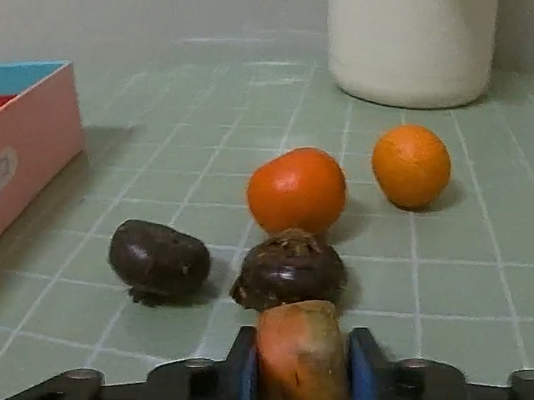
Question: Before I do anything, I need to know how wide the dark fruit at (x=162, y=263) is.
Answer: ~36 mm.

Question: Please determine how far apart the dark fruit at (x=162, y=263) and the orange fruit at (x=295, y=189) are.
Answer: ~59 mm.

